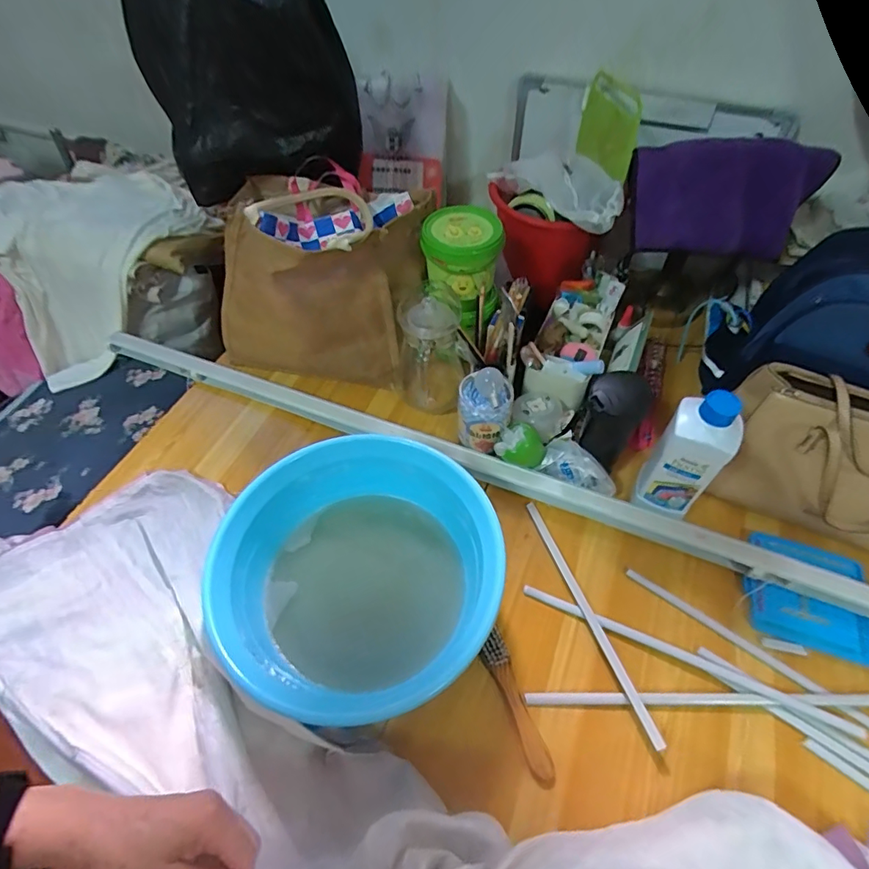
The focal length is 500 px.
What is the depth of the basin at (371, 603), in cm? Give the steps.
Edge pixels: (201, 586), (505, 586)
Actual size ≈ 40.2 cm
Apparent size = 505 − 201 = 304 px
Distance from the camera = focal length × actual size ÷ apparent size = 500 × 40.2 ÷ 304 = 66.1 cm
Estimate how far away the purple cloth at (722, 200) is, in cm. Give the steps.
Edge pixels: (632, 157), (835, 171)
Actual size ≈ 32.3 cm
Apparent size = √((835 − 632)² + (171 − 157)²) = 203 px
Distance from the camera = focal length × actual size ÷ apparent size = 500 × 32.3 ÷ 203 = 79.6 cm
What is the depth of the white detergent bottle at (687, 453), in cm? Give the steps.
Edge pixels: (729, 391), (657, 512)
Actual size ≈ 19.2 cm
Apparent size = √((729 − 657)² + (512 − 391)²) = 141 px
Distance from the camera = focal length × actual size ÷ apparent size = 500 × 19.2 ÷ 141 = 68.1 cm
